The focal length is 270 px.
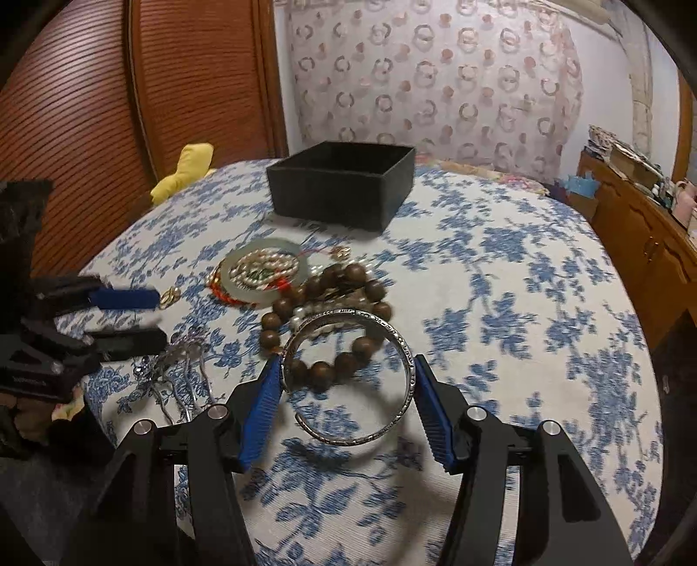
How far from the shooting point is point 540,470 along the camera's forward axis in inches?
1.84

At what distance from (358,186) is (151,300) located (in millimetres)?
196

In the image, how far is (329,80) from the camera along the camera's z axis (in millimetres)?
1663

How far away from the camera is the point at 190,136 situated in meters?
0.780

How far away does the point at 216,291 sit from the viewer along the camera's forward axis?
0.621ft

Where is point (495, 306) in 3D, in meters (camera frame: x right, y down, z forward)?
(0.107, 0.009, 0.172)

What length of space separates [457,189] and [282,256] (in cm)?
25.7

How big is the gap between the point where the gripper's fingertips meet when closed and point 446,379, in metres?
0.056

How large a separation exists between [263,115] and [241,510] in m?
1.513

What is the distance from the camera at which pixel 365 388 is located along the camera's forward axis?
0.454 feet

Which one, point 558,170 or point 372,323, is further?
point 558,170

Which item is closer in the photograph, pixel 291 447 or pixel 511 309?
pixel 291 447

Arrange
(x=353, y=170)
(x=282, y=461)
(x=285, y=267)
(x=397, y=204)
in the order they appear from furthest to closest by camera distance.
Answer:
(x=353, y=170) > (x=397, y=204) > (x=285, y=267) > (x=282, y=461)

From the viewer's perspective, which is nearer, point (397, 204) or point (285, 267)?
point (285, 267)

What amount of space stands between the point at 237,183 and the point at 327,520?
0.456 metres

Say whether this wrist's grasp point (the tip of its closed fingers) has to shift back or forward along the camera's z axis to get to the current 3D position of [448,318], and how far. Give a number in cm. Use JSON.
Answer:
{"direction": "forward", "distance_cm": 3.9}

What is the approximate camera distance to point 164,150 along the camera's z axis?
698 millimetres

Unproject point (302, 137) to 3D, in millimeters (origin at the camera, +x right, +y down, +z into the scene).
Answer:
(-409, -1416, 2118)

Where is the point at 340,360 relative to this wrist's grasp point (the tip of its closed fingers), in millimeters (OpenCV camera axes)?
(-5, -1, 11)

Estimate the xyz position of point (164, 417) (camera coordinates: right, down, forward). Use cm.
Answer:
(-11.1, 7.5, 12.3)

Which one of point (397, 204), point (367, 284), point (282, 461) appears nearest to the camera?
point (282, 461)

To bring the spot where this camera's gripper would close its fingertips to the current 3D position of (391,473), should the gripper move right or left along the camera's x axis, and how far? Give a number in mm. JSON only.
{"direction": "right", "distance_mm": 20}

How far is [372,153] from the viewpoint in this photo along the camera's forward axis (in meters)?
0.309

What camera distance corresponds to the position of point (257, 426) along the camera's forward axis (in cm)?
7.7

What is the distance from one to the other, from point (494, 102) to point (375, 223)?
6.629ft

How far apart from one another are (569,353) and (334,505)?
174 mm

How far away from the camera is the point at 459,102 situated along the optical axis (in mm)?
1475
